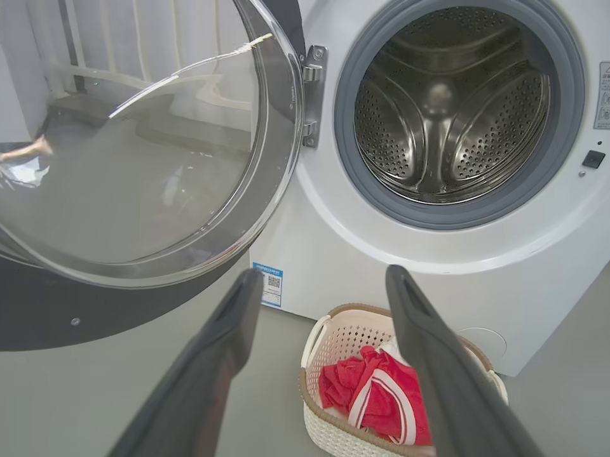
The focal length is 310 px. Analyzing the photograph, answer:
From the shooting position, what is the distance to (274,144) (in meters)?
0.36

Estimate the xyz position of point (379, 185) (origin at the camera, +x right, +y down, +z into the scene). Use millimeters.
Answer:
(128, -71, 513)

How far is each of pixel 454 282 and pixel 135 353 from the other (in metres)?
0.62

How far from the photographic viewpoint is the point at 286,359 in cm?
61.7

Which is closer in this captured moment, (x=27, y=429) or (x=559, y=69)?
(x=559, y=69)

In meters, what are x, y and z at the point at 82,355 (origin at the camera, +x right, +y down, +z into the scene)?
(-0.417, 0.240, 0.595)

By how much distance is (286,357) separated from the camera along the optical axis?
2.042ft

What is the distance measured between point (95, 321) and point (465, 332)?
1.924 feet

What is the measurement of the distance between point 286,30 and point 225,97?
0.412 feet

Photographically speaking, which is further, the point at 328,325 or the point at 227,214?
the point at 328,325

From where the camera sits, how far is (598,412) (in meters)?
0.55

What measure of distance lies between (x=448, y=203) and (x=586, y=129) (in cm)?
20.4

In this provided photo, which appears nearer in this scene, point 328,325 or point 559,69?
point 559,69

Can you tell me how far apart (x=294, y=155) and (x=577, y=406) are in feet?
2.54

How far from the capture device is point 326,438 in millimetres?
422

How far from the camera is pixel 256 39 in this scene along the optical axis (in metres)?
0.30

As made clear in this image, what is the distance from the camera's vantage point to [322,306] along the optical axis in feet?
2.13

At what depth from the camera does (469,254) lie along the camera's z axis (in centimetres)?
50.4

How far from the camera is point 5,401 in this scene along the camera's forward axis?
0.51 metres

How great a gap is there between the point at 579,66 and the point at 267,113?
15.16 inches

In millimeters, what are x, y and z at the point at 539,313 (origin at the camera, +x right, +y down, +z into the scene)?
(417, 151, 493)
